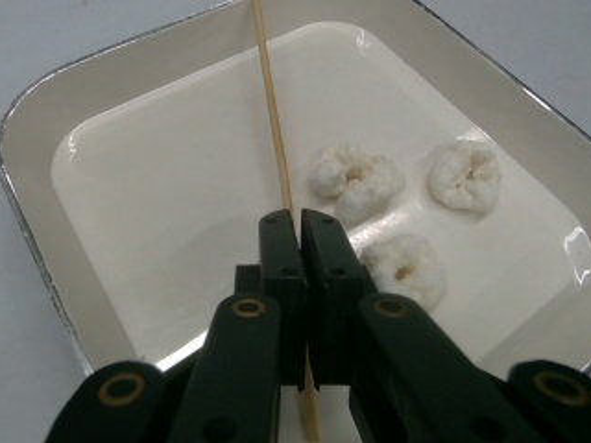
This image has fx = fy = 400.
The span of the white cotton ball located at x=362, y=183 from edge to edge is 1 inch.
